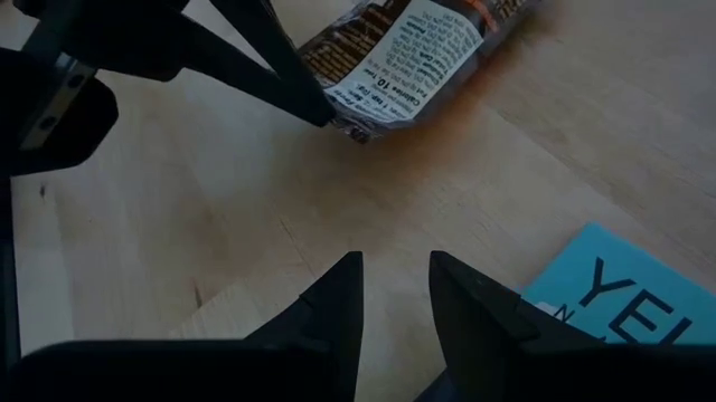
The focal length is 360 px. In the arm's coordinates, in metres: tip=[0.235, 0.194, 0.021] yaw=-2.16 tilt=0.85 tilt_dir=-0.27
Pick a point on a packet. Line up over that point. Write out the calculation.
Packet: at (392, 60)
Where the gripper would land: (415, 283)
Offset right in the image ≈ -0.001 m
Offset up in the image ≈ 0.095 m
Image right, in the arm's axes = (cos(yaw), sin(yaw)) = (cos(-2.16), sin(-2.16)) = (-0.556, -0.831)
Image up, in the arm's axes = (-sin(yaw), cos(yaw)) = (0.831, -0.556)
Move = offset right × image right + offset up × image up = -0.001 × (-0.556, -0.831) + 0.095 × (0.831, -0.556) = (0.080, -0.052) m
New position = tip + move = (0.235, 0.194) + (0.080, -0.052) = (0.315, 0.142) m
Length of the move = √(0.080² + (-0.052)²) = 0.095 m
Lined up before moving (within 0.02 m)? 0.095 ≥ 0.02, so no
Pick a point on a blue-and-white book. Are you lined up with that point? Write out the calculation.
Blue-and-white book: at (608, 289)
Where the gripper would land: (415, 283)
Offset right in the image ≈ 0.059 m
Offset up in the image ≈ -0.007 m
Image right, in the arm's axes = (cos(yaw), sin(yaw)) = (cos(-2.16), sin(-2.16)) = (-0.556, -0.831)
Image up, in the arm's axes = (-sin(yaw), cos(yaw)) = (0.831, -0.556)
Move = offset right × image right + offset up × image up = 0.059 × (-0.556, -0.831) + (-0.007) × (0.831, -0.556) = (-0.039, -0.045) m
New position = tip + move = (0.235, 0.194) + (-0.039, -0.045) = (0.196, 0.149) m
Length of the move = √((-0.039)² + (-0.045)²) = 0.060 m
Lined up (within 0.02 m)? 0.060 ≥ 0.02, so no
